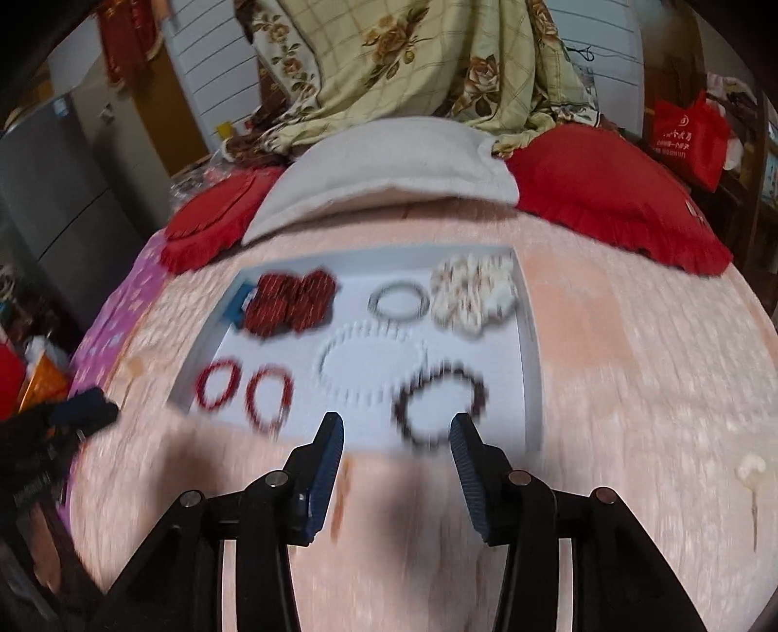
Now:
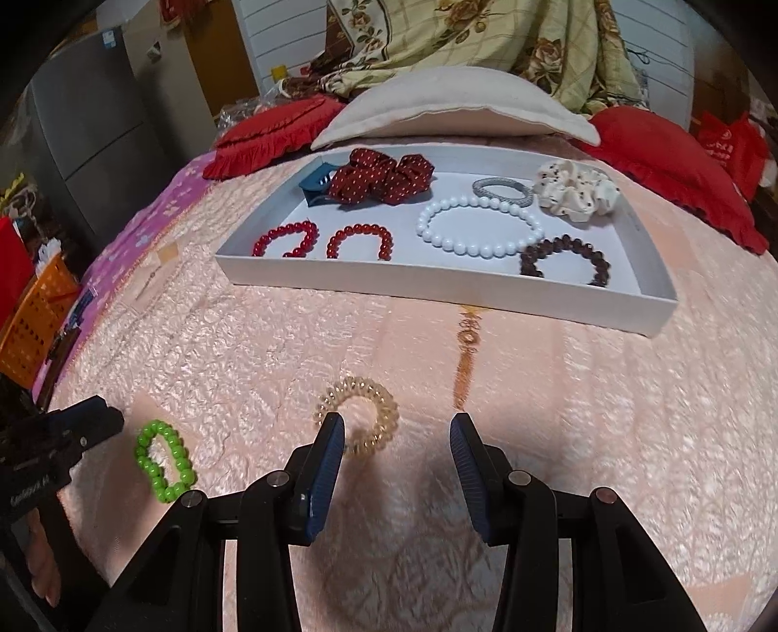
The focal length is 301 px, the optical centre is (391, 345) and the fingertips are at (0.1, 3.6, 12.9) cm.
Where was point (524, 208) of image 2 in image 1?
[413, 328]
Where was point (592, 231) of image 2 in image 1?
[486, 340]
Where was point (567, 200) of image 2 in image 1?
[455, 315]
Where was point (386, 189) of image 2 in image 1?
[289, 322]
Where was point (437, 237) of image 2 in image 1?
[328, 381]
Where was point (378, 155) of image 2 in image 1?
[281, 279]
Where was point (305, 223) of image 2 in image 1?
[231, 359]
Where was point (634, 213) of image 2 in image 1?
[531, 316]
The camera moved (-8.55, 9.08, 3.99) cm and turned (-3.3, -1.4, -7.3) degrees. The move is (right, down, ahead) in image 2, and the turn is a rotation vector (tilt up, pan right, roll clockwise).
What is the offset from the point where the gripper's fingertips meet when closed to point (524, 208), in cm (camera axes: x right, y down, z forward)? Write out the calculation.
Match in image 1: (413, 328)
Lens distortion: too large to triangulate
Depth by eye ≈ 22.9 cm
Right of the camera ≈ 11.8 cm
Down from the camera ≈ -12.2 cm
Offset = (right, down, depth) − fingertips = (11.8, -12.2, 22.9) − (0.1, 3.6, 12.9) = (11.7, -15.8, 10.0) cm
Between the fingers? no
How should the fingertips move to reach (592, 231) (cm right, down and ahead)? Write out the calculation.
Match in image 1: (486, 340)
Lens distortion: too large to triangulate
Depth by eye ≈ 20.3 cm
Right of the camera ≈ 17.3 cm
Down from the camera ≈ -9.9 cm
Offset = (right, down, depth) − fingertips = (17.3, -9.9, 20.3) − (0.1, 3.6, 12.9) = (17.2, -13.5, 7.4) cm
Between the fingers? no
